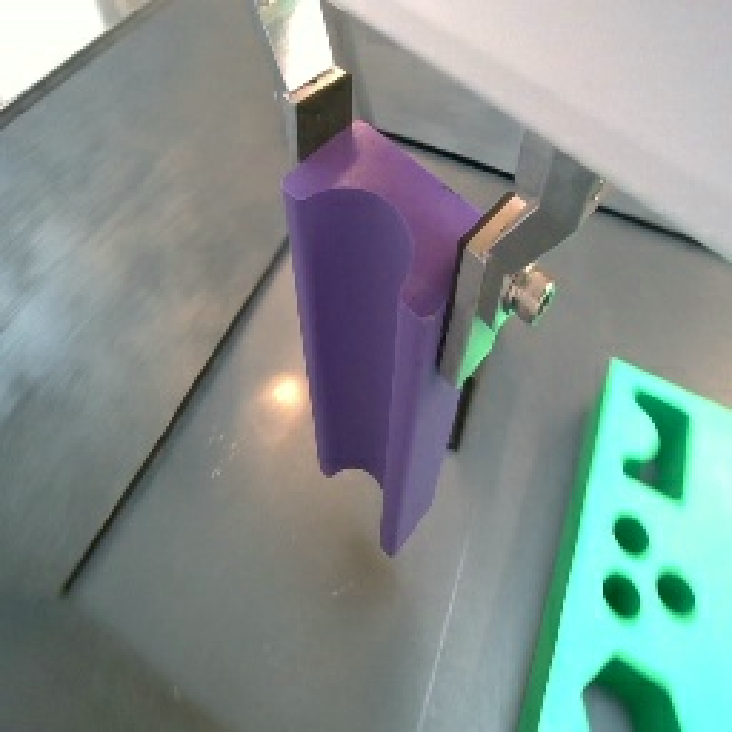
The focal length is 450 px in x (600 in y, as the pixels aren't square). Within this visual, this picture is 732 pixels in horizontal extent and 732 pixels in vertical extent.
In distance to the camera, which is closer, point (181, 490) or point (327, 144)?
point (327, 144)

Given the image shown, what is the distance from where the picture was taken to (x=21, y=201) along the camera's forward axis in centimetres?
32.7

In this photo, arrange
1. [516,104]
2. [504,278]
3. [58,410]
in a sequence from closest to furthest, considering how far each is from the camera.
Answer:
[516,104] → [504,278] → [58,410]

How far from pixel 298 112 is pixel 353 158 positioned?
20 mm

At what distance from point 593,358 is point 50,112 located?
479 millimetres

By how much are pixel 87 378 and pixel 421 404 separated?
296mm

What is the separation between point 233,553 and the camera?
0.330 metres

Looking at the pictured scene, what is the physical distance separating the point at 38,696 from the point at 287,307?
0.287 metres

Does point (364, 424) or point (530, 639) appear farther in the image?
point (530, 639)

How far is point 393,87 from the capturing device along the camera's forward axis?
56.1 centimetres

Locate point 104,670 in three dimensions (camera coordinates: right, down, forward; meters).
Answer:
(-0.157, 0.140, 0.274)

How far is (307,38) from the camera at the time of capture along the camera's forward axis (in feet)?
0.435

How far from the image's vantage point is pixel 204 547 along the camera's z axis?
33.2 cm

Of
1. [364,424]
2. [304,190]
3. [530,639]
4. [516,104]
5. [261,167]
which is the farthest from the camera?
[261,167]

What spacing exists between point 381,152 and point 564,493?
278 mm

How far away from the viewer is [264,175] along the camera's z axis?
0.466m

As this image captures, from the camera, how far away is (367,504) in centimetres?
34.5

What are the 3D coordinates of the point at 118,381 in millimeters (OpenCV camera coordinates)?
(-189, 7, 352)

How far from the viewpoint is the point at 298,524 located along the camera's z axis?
0.339m

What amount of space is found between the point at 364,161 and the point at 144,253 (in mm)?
295

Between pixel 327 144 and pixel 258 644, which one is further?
pixel 258 644

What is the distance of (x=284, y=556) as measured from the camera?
1.076 feet

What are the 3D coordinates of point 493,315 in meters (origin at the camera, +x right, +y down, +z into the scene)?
(0.035, -0.010, 0.117)
